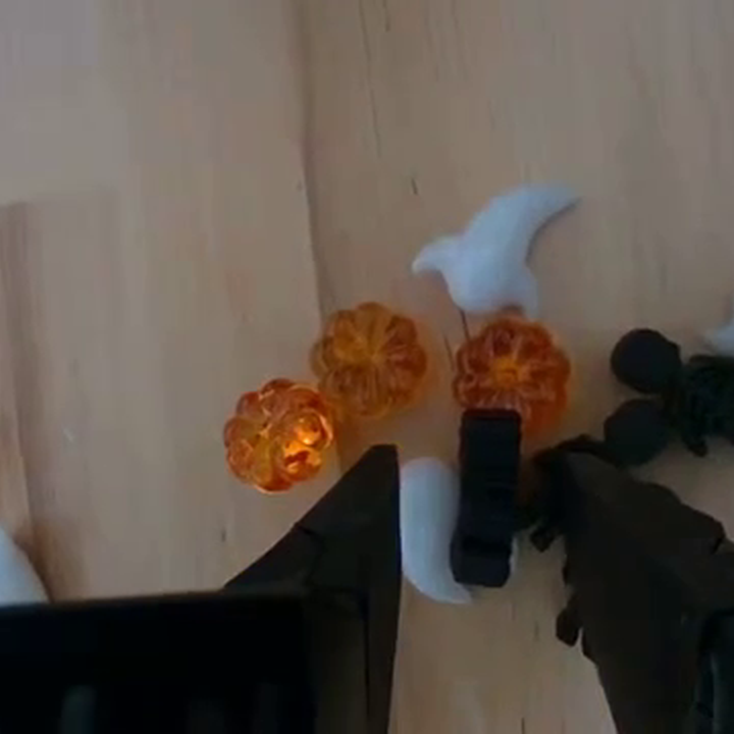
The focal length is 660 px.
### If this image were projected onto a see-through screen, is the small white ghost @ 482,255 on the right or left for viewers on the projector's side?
Right

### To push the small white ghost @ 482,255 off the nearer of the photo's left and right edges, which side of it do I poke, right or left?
Left

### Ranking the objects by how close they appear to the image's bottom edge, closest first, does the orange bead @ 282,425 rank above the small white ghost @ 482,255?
Yes

